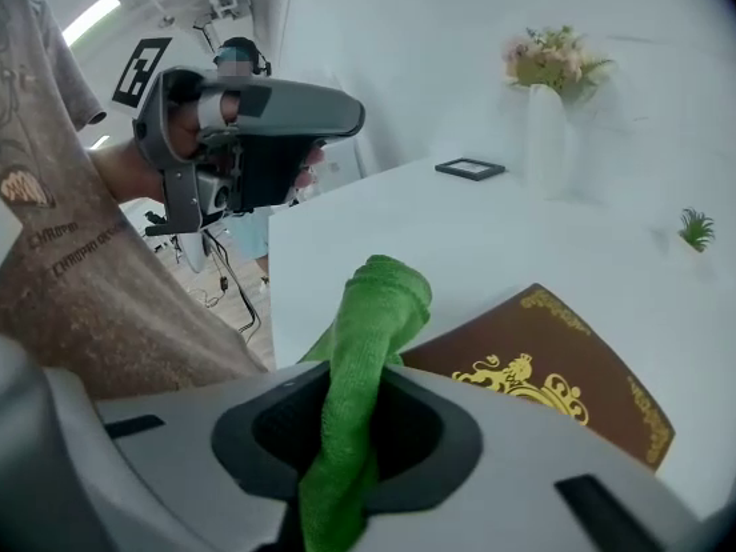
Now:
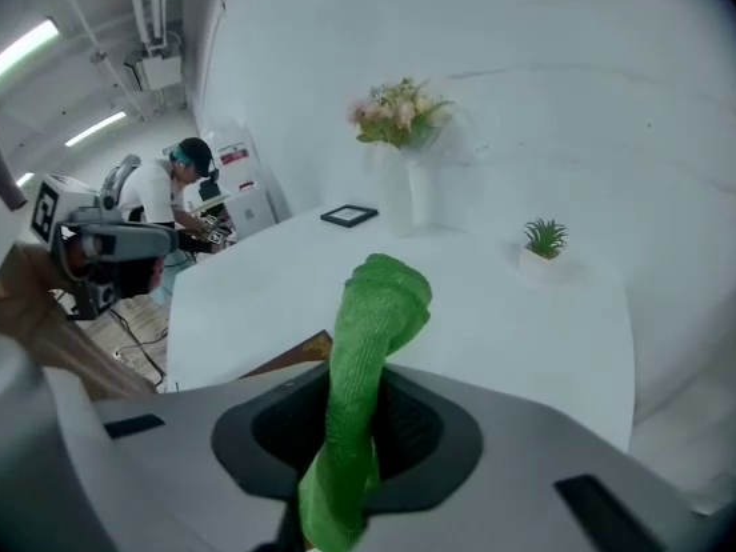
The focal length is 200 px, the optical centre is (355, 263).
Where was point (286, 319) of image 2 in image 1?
[439, 268]
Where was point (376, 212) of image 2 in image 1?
[504, 169]
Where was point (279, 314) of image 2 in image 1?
[427, 261]
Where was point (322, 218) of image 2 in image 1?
[436, 168]
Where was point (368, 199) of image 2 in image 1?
[493, 154]
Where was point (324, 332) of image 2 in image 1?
[540, 284]
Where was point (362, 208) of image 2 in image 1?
[484, 163]
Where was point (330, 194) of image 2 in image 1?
[440, 145]
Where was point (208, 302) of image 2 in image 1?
[320, 242]
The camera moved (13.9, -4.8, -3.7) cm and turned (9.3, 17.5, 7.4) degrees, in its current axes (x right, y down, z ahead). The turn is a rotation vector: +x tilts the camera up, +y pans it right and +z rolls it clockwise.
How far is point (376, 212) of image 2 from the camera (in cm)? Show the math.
Same point in image 1: (504, 169)
Lens distortion: too large to triangulate
Estimated depth ~ 59.0 cm
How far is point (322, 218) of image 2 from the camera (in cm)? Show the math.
Same point in image 1: (436, 168)
Lens distortion: too large to triangulate
Estimated depth ~ 64.0 cm
